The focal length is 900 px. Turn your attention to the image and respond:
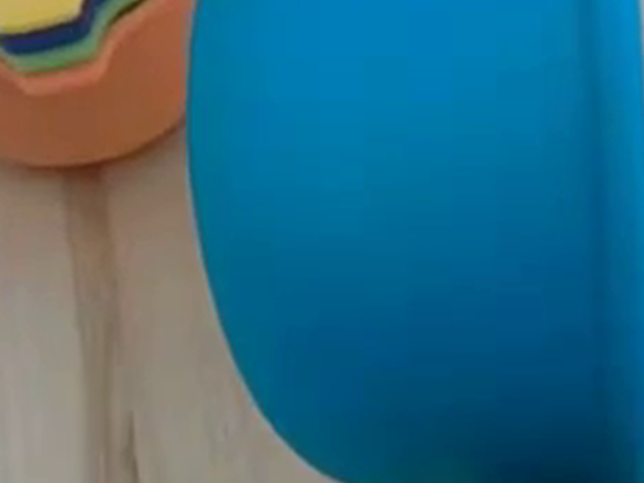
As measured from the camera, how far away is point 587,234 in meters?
0.07

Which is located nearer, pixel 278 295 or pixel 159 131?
pixel 278 295

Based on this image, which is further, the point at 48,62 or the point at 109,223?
the point at 109,223

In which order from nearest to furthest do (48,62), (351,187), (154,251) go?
(351,187) → (48,62) → (154,251)

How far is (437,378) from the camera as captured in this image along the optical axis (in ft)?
0.27

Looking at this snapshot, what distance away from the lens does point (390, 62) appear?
3.04 inches

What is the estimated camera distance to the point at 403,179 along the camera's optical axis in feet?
0.25

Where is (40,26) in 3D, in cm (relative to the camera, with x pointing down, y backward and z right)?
(-4.0, -19.0, -5.2)

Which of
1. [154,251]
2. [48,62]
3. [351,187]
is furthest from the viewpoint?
[154,251]

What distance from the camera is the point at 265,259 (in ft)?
0.27

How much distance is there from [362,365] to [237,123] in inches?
0.94

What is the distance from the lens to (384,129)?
0.08 m

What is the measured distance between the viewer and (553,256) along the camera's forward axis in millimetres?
74

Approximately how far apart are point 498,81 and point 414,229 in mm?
14

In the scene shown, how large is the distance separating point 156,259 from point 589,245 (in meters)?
0.17

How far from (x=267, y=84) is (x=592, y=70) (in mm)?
28

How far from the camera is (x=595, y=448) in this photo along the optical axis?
8.1 cm

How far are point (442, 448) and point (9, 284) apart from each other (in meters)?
0.17

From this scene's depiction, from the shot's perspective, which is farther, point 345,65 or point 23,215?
point 23,215

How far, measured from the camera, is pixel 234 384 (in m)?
0.22

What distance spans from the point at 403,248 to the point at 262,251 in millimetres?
13

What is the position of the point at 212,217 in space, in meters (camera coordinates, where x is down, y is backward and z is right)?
(-0.002, -0.084, -0.009)

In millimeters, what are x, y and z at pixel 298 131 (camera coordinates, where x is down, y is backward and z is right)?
(-9, -80, -2)
